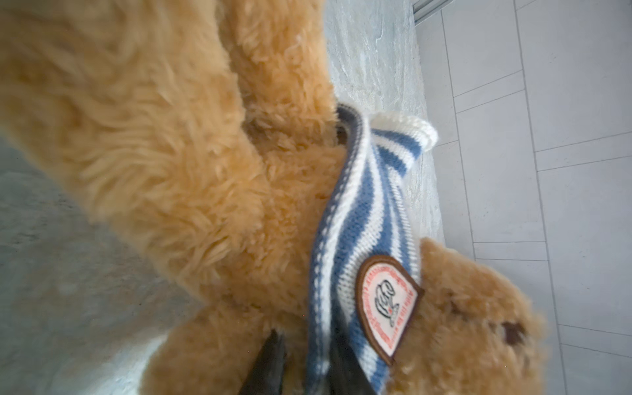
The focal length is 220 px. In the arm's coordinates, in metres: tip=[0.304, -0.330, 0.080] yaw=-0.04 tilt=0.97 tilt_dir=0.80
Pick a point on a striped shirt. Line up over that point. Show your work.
Striped shirt: at (362, 212)
Spot straight below the gripper: (224, 310)
Gap right in the image ≈ 0.007 m
Gap up in the image ≈ 0.048 m
Image right, in the arm's axes = (cos(yaw), sin(yaw)) = (cos(-0.04), sin(-0.04)) = (0.999, -0.040)
Image up, in the arm's axes = (-sin(yaw), cos(yaw)) = (0.040, 0.999)
Move = gap right · image right + gap up · image up = 0.007 · (0.999, -0.040) + 0.048 · (0.040, 0.999) = (0.009, 0.048) m
Target = tip + move = (0.304, -0.330) + (0.009, 0.048) = (0.313, -0.282) m
Length of the move = √(0.009² + 0.048²) = 0.049 m
Lined up before moving (within 0.02 m)? 0.049 ≥ 0.02, so no
